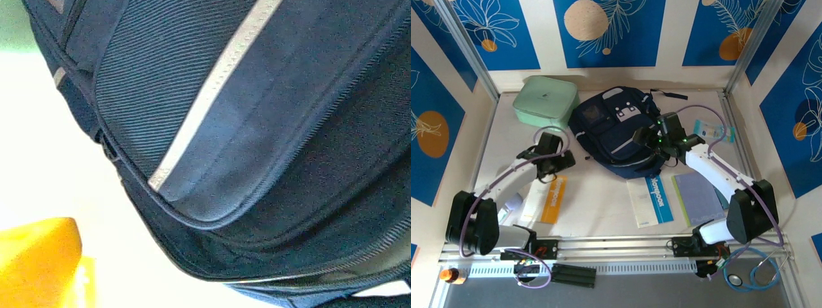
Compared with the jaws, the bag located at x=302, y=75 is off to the right.
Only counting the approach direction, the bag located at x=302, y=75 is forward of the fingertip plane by 8.6 cm.
